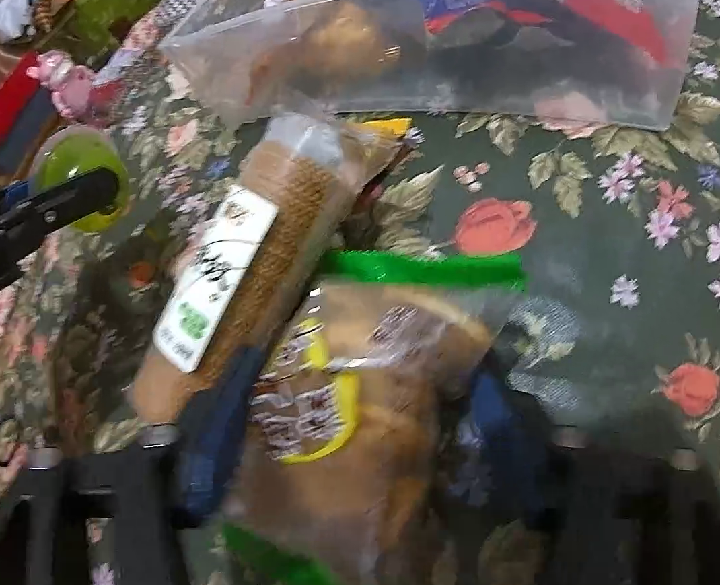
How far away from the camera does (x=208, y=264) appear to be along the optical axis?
119mm

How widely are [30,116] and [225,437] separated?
1.10 metres

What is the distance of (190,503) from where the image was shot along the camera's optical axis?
6.4 centimetres

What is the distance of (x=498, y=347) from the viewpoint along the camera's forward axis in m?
0.12

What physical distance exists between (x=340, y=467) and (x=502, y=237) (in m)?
0.09

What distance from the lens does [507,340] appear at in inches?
4.74

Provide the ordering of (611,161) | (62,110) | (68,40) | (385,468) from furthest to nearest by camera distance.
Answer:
(68,40) > (62,110) > (611,161) > (385,468)

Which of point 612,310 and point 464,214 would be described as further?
point 464,214

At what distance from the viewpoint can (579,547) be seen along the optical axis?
0.05 meters

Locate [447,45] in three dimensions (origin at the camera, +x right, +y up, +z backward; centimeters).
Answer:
(3.3, 9.2, -13.4)

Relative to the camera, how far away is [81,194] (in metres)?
0.14

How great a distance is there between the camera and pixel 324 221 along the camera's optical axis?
0.12m

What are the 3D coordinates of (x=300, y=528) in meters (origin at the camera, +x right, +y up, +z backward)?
(-0.013, -0.054, -0.083)

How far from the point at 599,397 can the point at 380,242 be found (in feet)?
0.30

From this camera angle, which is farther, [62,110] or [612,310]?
[62,110]

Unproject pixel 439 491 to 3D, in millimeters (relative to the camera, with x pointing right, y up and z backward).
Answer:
(22, -55, -104)

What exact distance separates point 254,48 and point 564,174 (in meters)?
0.14

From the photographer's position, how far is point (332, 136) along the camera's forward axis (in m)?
0.12

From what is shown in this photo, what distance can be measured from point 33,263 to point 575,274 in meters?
0.42

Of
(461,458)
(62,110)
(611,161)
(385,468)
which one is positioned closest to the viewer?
(385,468)

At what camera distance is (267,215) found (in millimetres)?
114

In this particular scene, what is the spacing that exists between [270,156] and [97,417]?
0.514ft

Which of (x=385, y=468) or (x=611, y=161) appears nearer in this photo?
(x=385, y=468)
